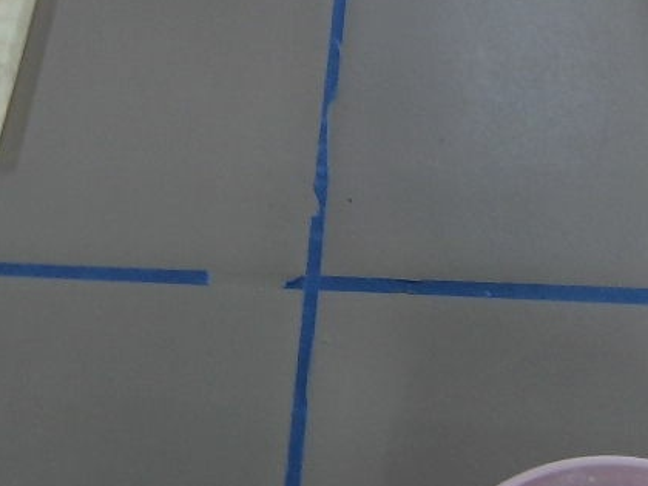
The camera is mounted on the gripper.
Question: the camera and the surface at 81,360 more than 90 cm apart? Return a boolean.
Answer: False

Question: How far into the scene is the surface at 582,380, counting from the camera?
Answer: The depth is 42.4 cm.

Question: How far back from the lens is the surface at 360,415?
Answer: That's 44.3 cm.

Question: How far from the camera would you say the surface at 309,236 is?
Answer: Somewhere near 48.1 cm.

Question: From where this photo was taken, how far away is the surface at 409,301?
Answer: I'd say 45.6 cm.

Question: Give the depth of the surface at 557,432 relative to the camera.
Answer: 41.9 cm, roughly.

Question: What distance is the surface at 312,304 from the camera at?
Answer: 46.8 cm or so.

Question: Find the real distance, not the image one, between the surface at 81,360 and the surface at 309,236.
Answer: Looks like 17.4 cm.

